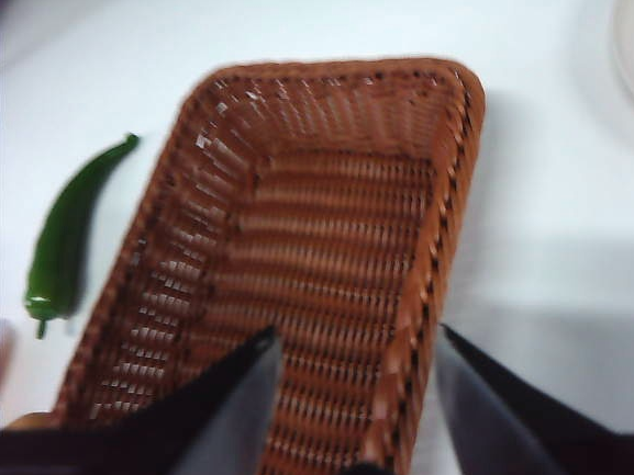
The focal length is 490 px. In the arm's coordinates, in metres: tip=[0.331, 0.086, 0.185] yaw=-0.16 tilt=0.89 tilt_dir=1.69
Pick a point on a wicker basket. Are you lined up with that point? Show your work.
Wicker basket: pixel (318, 245)
Going straight down, the gripper lands at: (450, 430)
Error right in the picture ≈ -0.075 m
Error up in the picture ≈ 0.113 m
Picture right, in the arm's axes = (cos(yaw), sin(yaw)) = (cos(-0.16), sin(-0.16)) = (0.987, -0.159)
Picture up, in the arm's axes = (-sin(yaw), cos(yaw)) = (0.159, 0.987)
Move = error right × picture right + error up × picture up = -0.075 × (0.987, -0.159) + 0.113 × (0.159, 0.987) = (-0.056, 0.123) m
Goal = tip + move = (0.331, 0.086) + (-0.056, 0.123) = (0.275, 0.209) m
Distance to move = √((-0.056)² + 0.123²) = 0.135 m
Lined up (within 0.02 m)? 0.135 ≥ 0.02, so no
